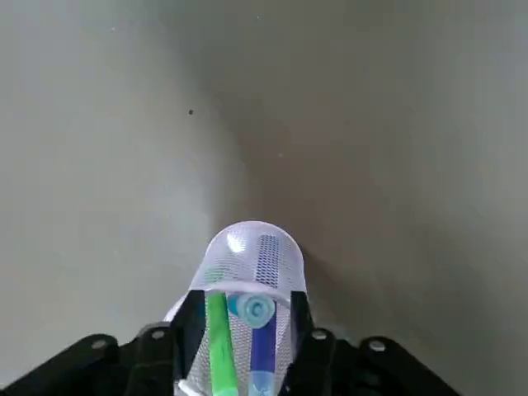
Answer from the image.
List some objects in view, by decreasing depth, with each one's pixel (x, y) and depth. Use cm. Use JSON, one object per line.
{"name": "blue marker", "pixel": [261, 382], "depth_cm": 18.4}
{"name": "green marker", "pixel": [223, 378], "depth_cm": 16.7}

